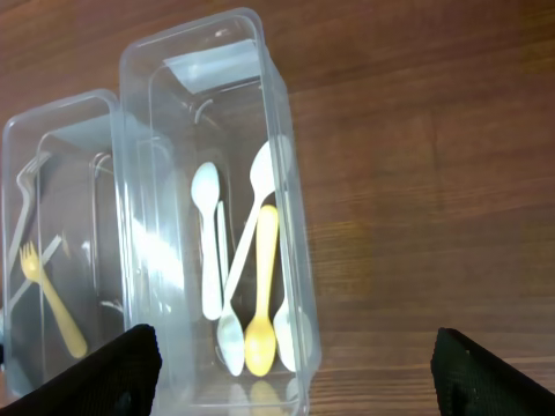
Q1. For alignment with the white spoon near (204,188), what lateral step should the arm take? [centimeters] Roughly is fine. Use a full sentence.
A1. With respect to the gripper tips, the lateral displacement of the white spoon near (204,188) is 10 centimeters left.

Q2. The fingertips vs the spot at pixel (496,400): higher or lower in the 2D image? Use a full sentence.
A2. The fingertips are higher in the 2D image.

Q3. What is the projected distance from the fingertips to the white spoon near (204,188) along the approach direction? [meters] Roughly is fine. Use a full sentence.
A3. To be level with the white spoon near (204,188), the gripper must still advance 0.29 meters.

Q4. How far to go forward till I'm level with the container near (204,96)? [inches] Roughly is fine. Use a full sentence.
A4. The approach depth from the fingertips to the container near (204,96) is about 14 inches.

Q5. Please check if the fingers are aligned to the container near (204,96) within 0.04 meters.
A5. no

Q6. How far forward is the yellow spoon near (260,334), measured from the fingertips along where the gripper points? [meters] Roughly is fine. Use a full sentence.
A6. The approach depth from the fingertips to the yellow spoon near (260,334) is about 0.19 meters.

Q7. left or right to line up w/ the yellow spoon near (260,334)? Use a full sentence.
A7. Relative to the gripper, the yellow spoon near (260,334) is on the left.

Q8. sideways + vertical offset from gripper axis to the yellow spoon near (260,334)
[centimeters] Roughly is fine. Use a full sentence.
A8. To center the yellow spoon near (260,334) on the tool axis, the gripper moves 3 centimeters left and 18 centimeters down.

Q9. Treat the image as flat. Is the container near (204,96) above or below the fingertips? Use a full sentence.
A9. In the image, the container near (204,96) is above the fingertips.

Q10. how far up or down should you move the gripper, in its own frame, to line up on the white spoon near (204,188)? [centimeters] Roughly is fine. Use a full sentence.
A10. The up/down offset of the white spoon near (204,188) from the tool axis, in the gripper's frame, is 7 centimeters down.

